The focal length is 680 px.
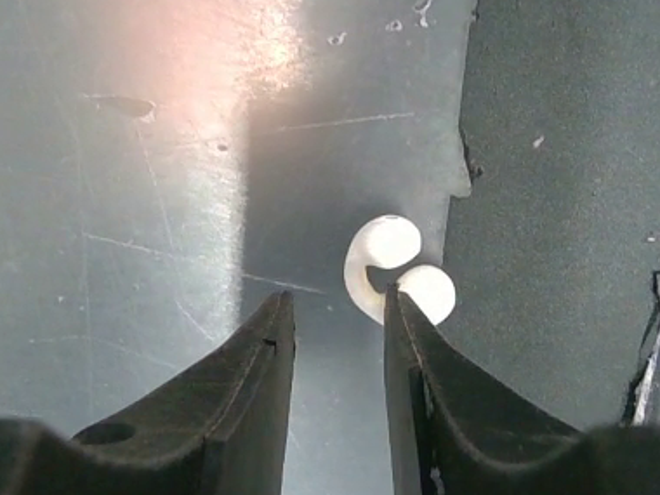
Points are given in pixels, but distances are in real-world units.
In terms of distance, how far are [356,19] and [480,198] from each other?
1.95 inches

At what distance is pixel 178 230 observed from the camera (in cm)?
16.3

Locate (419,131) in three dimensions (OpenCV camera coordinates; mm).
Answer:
(20, -27, 155)

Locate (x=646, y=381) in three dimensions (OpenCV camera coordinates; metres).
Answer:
(0.081, 0.034, 0.173)

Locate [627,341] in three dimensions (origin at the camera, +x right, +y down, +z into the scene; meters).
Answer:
(0.074, 0.023, 0.169)

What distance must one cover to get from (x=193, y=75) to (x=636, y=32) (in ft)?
0.33

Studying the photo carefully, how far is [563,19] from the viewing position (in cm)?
14.7

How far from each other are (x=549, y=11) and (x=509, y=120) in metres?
0.03

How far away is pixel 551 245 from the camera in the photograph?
16.2cm

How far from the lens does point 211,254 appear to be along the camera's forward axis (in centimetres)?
16.5

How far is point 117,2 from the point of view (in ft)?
0.48

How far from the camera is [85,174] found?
6.28 inches

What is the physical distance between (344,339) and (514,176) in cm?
5.7

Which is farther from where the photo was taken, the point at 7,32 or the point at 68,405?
the point at 68,405

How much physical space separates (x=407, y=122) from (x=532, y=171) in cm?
3.1

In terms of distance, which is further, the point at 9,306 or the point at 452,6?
the point at 9,306

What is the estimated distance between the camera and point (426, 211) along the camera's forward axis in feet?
0.53

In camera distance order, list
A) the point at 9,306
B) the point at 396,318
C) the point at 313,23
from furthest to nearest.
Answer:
the point at 9,306 → the point at 313,23 → the point at 396,318

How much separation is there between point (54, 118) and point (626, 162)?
0.13 meters

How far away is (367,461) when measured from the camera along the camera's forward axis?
18.1 centimetres

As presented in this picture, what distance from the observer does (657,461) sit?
0.03m

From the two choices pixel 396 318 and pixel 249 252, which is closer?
pixel 396 318

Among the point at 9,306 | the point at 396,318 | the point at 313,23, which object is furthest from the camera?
the point at 9,306
